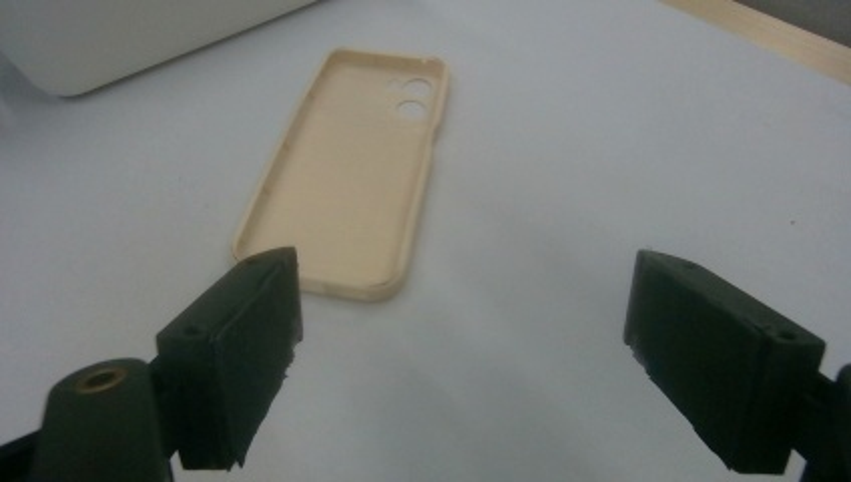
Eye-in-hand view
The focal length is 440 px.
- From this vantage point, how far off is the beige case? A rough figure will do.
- I'd estimate 227mm.
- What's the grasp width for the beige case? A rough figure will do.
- 85mm wide.
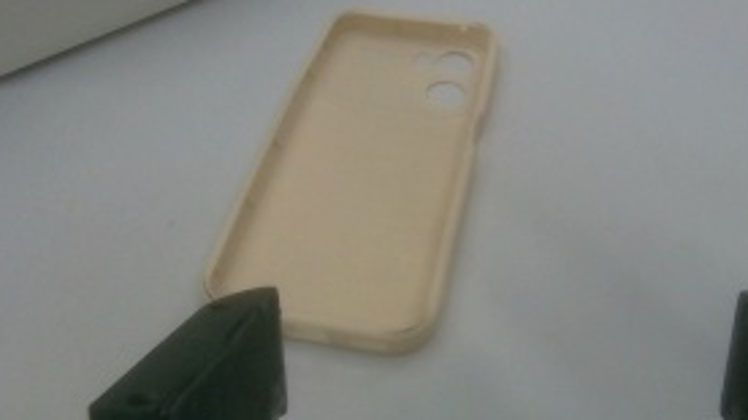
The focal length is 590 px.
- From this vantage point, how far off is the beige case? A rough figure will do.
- I'd estimate 222mm.
